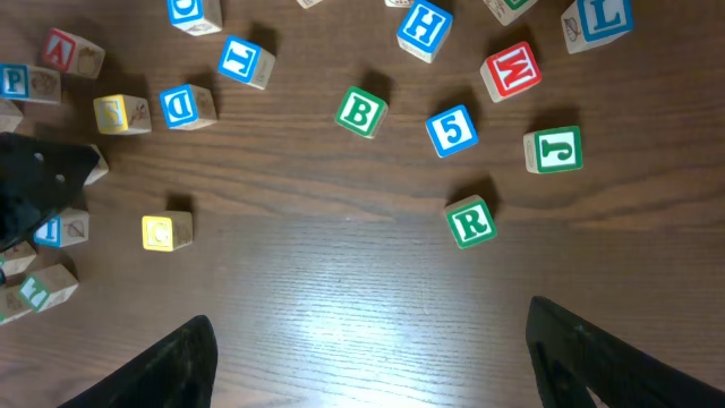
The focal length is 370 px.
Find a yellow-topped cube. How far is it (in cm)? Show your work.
Position in the image: (165, 231)
Edge pixels: (167, 211), (167, 252)
Apparent size = 252 − 211 = 41 px
True size ≈ 3.6 cm
Depth = focal length × true size / apparent size = 370 × 3.6 / 41 = 32.5 cm
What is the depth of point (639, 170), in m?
0.277
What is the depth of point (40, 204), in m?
0.257
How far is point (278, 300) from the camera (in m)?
0.344
